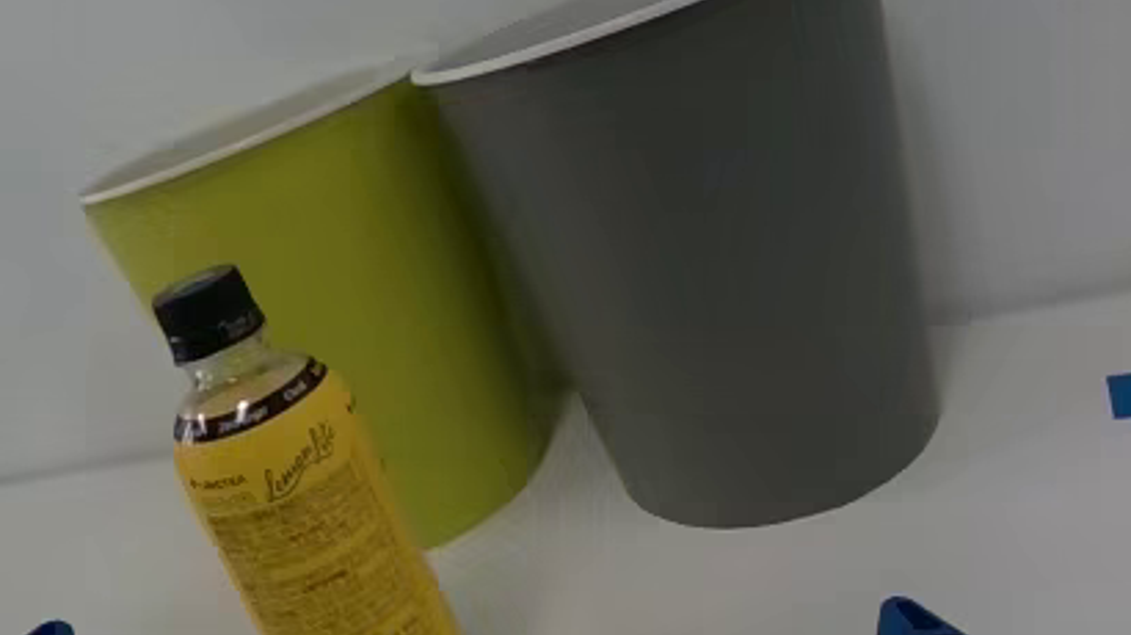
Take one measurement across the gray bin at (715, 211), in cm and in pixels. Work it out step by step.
Physical size ≈ 16.0 cm
Edge pixels: (546, 319), (900, 172)
Apparent size = √((900 − 546)² + (319 − 172)²) = 383 px
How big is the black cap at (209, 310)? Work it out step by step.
Physical size ≈ 2.9 cm
Edge pixels: (164, 333), (246, 292)
Apparent size = √((246 − 164)² + (333 − 292)²) = 92 px
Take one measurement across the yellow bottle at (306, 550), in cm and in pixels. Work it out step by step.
Physical size ≈ 5.8 cm
Edge pixels: (235, 583), (395, 509)
Apparent size = √((395 − 235)² + (583 − 509)²) = 176 px
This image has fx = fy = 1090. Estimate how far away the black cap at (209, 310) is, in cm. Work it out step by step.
Distance from the camera = focal length × physical size / apparent size = 1090 × 2.9 / 92 = 34.4 cm
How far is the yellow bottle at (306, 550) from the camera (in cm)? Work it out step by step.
Distance from the camera = focal length × physical size / apparent size = 1090 × 5.8 / 176 = 35.9 cm
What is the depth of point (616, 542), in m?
0.505
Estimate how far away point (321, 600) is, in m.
0.352
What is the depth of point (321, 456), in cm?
34.2
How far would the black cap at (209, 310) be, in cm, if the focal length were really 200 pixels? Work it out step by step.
Distance from the camera = focal length × physical size / apparent size = 200 × 2.9 / 92 = 6.3 cm
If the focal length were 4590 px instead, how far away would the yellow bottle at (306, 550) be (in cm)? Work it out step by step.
Distance from the camera = focal length × physical size / apparent size = 4590 × 5.8 / 176 = 151.3 cm
